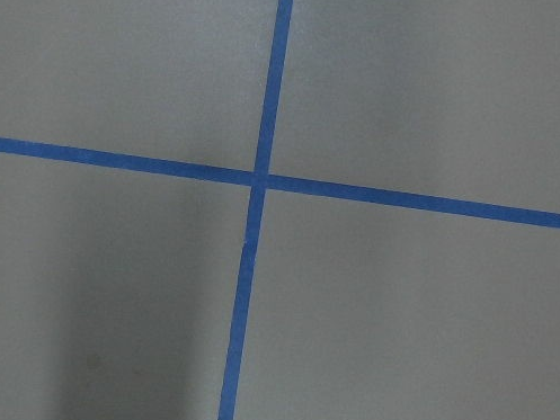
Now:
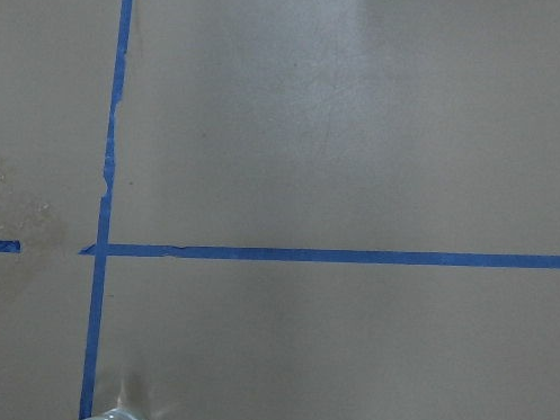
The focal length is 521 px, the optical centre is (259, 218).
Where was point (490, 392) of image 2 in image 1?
[105, 307]
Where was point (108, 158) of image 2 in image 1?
out of view
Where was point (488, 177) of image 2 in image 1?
[149, 68]
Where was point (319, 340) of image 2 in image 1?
out of view
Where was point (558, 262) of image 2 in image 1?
[207, 173]
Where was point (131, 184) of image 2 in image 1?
out of view
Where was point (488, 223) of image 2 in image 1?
[139, 121]
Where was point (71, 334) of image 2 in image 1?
out of view
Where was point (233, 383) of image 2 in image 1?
out of view
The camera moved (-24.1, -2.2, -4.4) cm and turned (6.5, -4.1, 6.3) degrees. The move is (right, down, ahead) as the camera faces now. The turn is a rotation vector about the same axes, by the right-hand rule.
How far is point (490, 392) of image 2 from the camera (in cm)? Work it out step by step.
Match in image 1: (105, 307)
Lens distortion: small
With the camera's turn undone = (105, 307) rotated by (-6.5, 4.1, -6.3) degrees = (155, 382)
Disparity in x = 155 − 490 = -335 px
Pixels from centre = 155 − 259 = -104 px
Depth = (focal length × move right − pixels from centre × move ahead) / disparity = (521 × (-24.1) − (-104) × (-4.4)) / (-335) = (-12556.1 − 457.6) / (-335) = -13013.7 / (-335) = 38.8 cm
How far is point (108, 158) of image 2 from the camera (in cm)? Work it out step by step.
Match in image 1: out of view, so can't triangulate
Depth ≈ 44.6 cm
